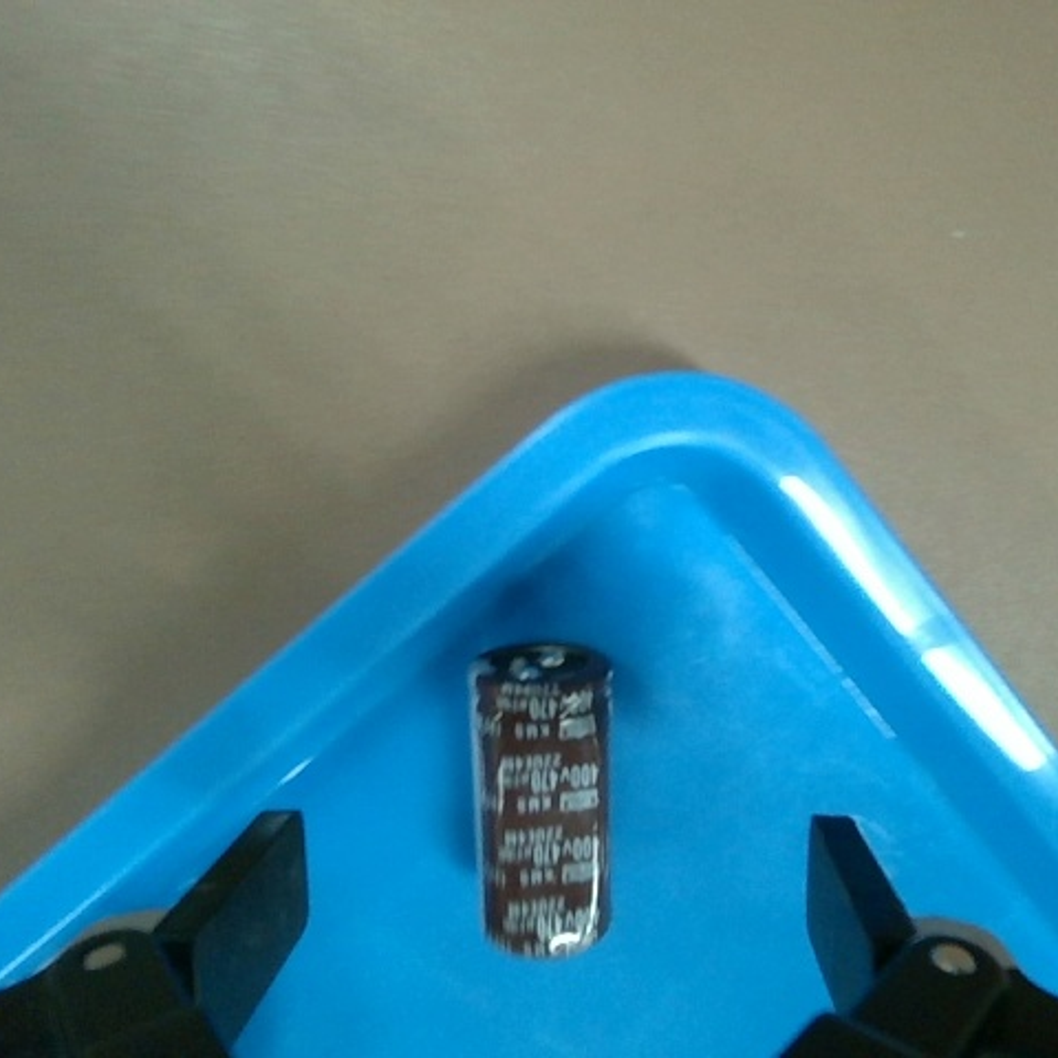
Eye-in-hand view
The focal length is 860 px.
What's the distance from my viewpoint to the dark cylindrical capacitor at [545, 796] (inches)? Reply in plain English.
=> In camera coordinates, the dark cylindrical capacitor at [545, 796] has a depth of 6.7 inches.
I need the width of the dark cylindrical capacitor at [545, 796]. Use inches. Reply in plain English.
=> The real width of the dark cylindrical capacitor at [545, 796] is roughly 1.1 inches.
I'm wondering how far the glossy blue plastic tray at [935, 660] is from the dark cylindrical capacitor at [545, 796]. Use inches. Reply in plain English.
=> A straight line from the dark cylindrical capacitor at [545, 796] to the glossy blue plastic tray at [935, 660] would be 3.2 inches long.
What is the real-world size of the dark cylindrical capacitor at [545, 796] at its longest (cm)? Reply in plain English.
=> The longest side of the dark cylindrical capacitor at [545, 796] is approximately 6.5 centimetres.
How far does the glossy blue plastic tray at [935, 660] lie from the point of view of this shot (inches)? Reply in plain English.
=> The depth of the glossy blue plastic tray at [935, 660] is 6.7 inches.
